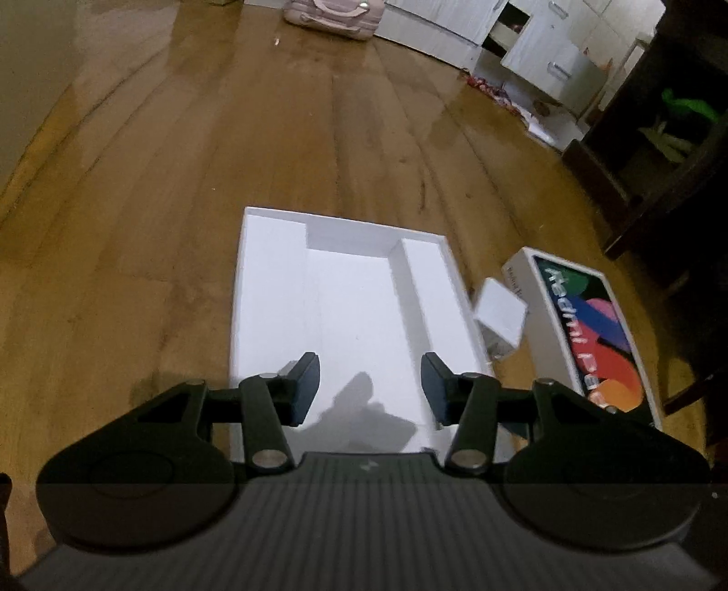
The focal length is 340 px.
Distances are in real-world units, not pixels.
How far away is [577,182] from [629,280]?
348 mm

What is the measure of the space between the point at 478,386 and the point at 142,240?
260mm

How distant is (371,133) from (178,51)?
1.382 feet

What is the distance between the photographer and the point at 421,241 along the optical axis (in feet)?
0.956

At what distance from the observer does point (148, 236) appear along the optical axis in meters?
0.230

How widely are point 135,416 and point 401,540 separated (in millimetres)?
71

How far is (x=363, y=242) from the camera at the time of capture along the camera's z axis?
0.287 meters

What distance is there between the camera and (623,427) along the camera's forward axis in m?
0.060

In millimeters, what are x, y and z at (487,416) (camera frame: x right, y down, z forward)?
(29, 32, 77)

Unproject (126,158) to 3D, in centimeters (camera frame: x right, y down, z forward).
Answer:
(-25.0, -13.1, 26.5)

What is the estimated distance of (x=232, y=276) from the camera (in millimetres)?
241

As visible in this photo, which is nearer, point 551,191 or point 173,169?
point 173,169

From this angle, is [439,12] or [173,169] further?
[439,12]

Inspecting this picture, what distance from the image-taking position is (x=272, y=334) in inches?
7.66

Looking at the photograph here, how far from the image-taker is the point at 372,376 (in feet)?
0.766

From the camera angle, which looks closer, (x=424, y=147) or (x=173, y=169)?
(x=173, y=169)

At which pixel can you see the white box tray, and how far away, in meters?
[272, 282], 0.216 meters

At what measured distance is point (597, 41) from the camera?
2.692 feet
